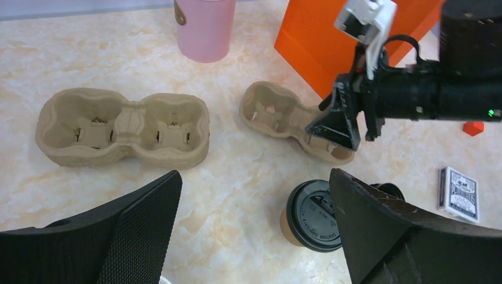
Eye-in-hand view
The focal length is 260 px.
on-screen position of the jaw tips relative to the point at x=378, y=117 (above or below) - below
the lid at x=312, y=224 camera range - 306 mm
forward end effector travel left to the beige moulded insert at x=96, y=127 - 176 mm
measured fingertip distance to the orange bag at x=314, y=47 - 403 mm
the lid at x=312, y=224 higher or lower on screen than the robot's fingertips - lower
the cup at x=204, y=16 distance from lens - 419 mm
